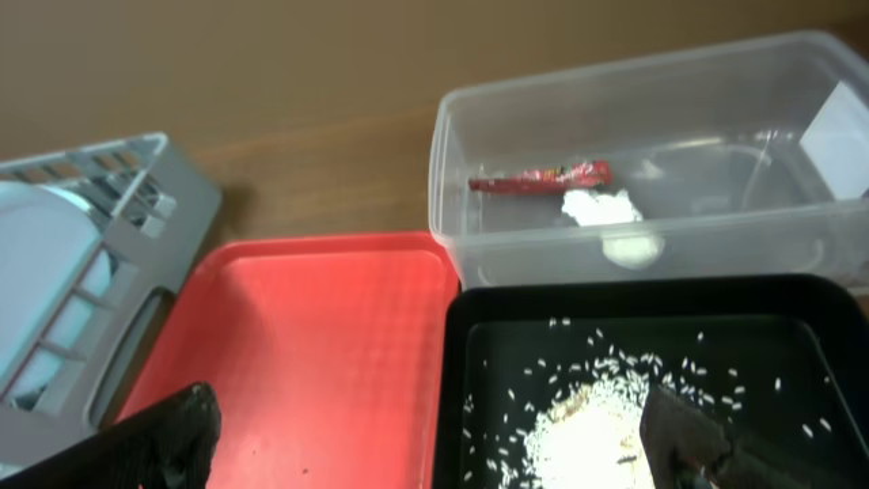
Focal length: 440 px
jaw tips to the black tray seen at (782,326) forward along the gripper's pointing direction - 191 mm
the red tray seen at (306,323) distance (gripper tips) - 346 mm
the black tray seen at (782,326) lateral offset from jaws - right by 253 mm
